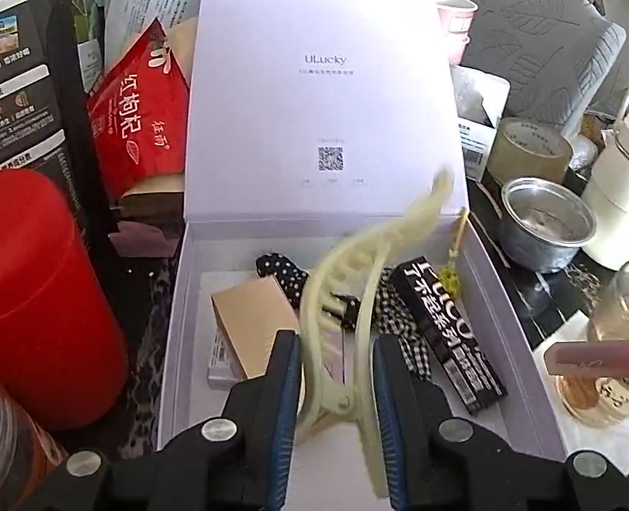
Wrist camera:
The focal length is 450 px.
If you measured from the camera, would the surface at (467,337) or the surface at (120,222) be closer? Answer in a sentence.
The nearer to the camera, of the surface at (467,337) and the surface at (120,222), is the surface at (467,337).
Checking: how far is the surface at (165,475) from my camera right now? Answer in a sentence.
The surface at (165,475) appears at a camera distance of 6.8 cm.
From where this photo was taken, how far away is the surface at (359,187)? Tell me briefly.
The surface at (359,187) sits 33.8 cm from the camera.
